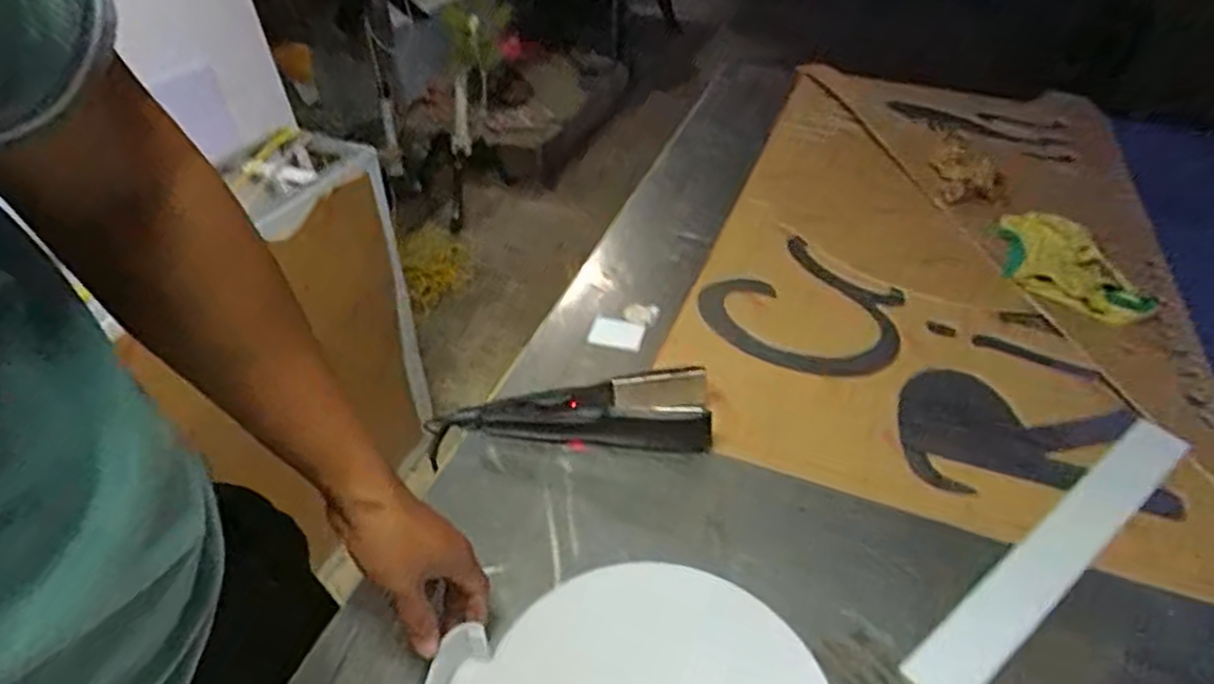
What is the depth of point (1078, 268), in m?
0.996
